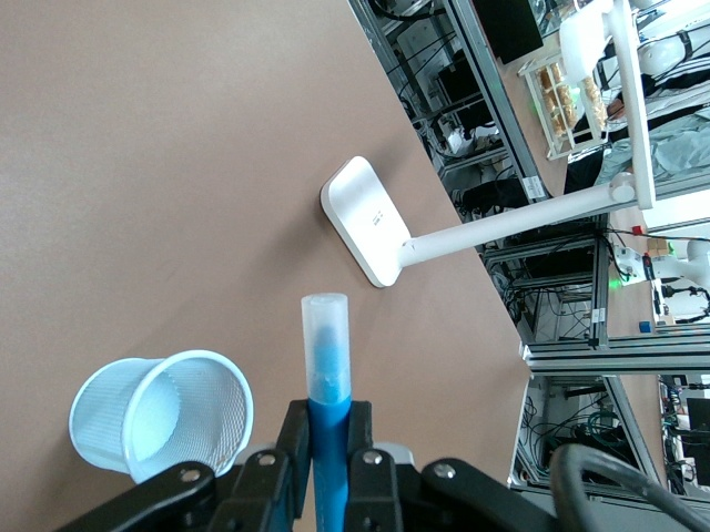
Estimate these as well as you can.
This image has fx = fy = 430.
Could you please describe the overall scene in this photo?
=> A black gripper holds a blue marker above a plain tan tabletop, with a mesh-sided cup and a white lamp stand resting on the table. Beyond the table's edge are metal frames, tangled cables and what looks like other robot equipment.
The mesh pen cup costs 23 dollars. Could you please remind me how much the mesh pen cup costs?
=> 23 dollars
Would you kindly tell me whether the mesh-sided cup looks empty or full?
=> The mesh-sided cup looks empty.
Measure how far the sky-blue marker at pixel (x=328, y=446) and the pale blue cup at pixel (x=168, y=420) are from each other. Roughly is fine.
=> Approximately 25 centimeters.
